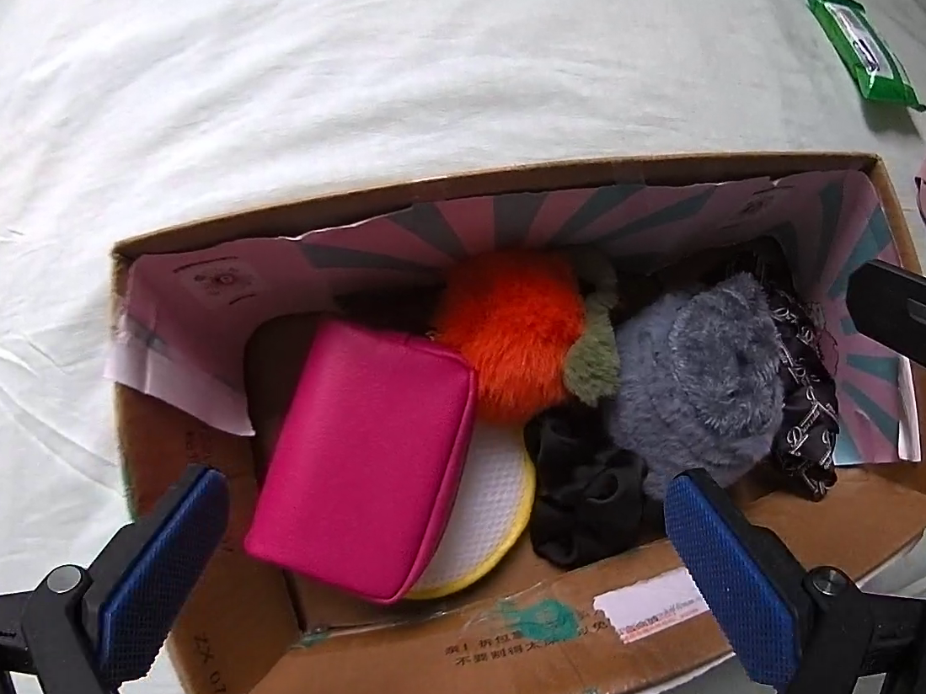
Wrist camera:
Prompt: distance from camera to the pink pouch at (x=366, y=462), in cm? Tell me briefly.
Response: Relative to the camera, the pink pouch at (x=366, y=462) sits at a depth of 17.3 cm.

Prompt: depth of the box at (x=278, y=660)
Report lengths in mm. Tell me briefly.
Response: From the lens, the box at (x=278, y=660) is about 172 mm away.

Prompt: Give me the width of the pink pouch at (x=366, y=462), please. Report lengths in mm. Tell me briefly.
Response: The physical width of the pink pouch at (x=366, y=462) comes out to 66 mm.

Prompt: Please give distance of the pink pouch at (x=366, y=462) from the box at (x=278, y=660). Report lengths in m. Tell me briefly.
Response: From the pink pouch at (x=366, y=462) to the box at (x=278, y=660) it is 0.100 m.

